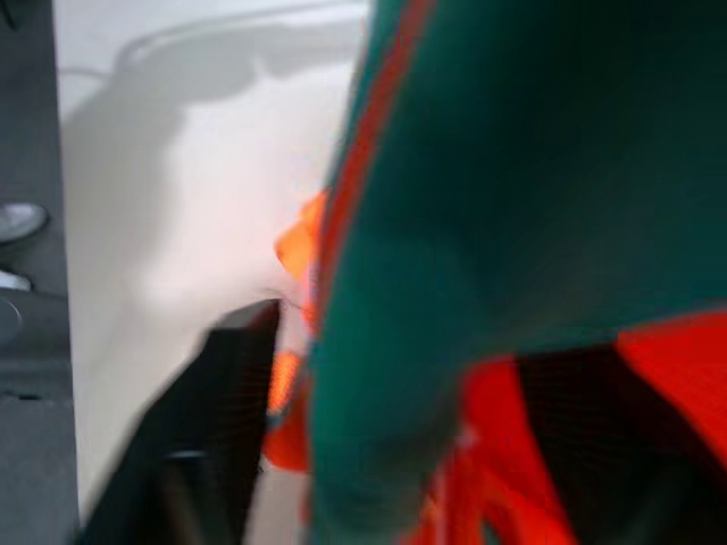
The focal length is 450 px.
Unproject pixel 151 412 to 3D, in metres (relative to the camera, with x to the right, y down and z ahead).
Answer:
(-0.031, 0.021, 0.067)

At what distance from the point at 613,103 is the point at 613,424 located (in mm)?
44

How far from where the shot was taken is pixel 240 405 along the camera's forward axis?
7.2 cm

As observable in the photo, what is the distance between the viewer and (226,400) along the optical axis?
6.7 centimetres

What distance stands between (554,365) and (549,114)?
42 mm

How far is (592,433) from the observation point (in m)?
0.067

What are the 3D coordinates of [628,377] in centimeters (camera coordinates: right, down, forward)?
(4.2, 1.6, 6.9)

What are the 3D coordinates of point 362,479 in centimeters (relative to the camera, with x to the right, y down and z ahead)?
(0.1, 3.6, 7.6)

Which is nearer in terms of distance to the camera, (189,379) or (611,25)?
(611,25)

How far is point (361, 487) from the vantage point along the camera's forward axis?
0.078 meters

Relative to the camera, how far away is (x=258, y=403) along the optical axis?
0.083 metres

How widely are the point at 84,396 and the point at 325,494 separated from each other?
213 mm

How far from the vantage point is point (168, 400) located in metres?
0.069

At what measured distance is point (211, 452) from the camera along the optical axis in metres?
0.061

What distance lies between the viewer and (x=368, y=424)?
0.068m

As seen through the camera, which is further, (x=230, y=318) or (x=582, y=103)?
(x=230, y=318)

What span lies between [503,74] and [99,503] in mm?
76

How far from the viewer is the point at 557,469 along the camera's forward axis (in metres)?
0.076
